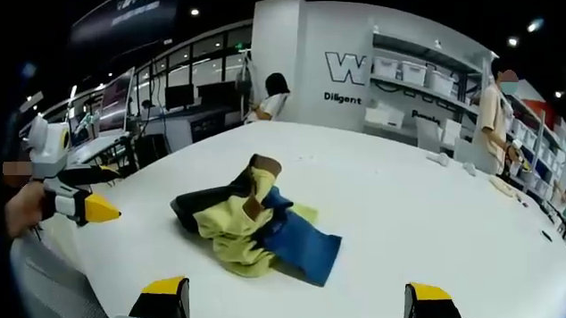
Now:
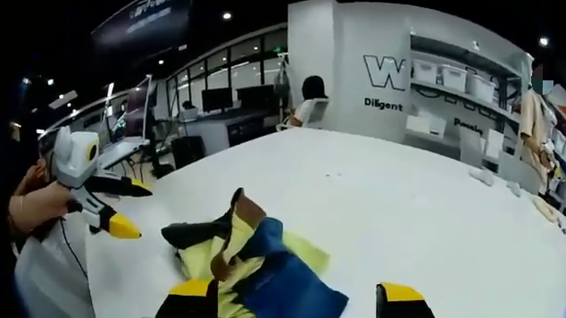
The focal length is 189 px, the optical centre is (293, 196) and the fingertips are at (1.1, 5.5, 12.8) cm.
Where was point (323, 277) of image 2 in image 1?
[317, 226]
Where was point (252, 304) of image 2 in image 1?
[272, 245]
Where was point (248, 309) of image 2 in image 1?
[268, 251]
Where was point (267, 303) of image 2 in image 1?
[284, 243]
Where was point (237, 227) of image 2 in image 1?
[265, 176]
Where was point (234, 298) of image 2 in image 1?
[254, 245]
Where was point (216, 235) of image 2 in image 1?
[232, 195]
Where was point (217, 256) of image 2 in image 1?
[248, 201]
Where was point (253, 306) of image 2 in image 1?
[273, 247]
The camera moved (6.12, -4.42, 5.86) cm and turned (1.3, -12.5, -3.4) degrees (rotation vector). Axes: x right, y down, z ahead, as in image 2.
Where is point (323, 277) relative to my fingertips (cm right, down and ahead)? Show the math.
In image 1: (317, 226)
Lens distortion: too large to triangulate
Depth ≈ 22.8 cm
Right of the camera ≈ 4.0 cm
Down from the camera ≈ 10.5 cm
From the fingertips = (right, down, depth) − fingertips = (4.0, 10.5, 22.8) − (1.1, 5.5, 12.8) = (2.9, 5.0, 10.0) cm
Between the fingers? no
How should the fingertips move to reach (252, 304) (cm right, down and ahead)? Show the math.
In image 1: (272, 245)
Lens distortion: too large to triangulate
Depth ≈ 16.8 cm
Right of the camera ≈ -4.2 cm
Down from the camera ≈ 11.0 cm
From the fingertips = (right, down, depth) − fingertips = (-4.2, 11.0, 16.8) − (1.1, 5.5, 12.8) = (-5.3, 5.5, 4.0) cm
Between the fingers? no
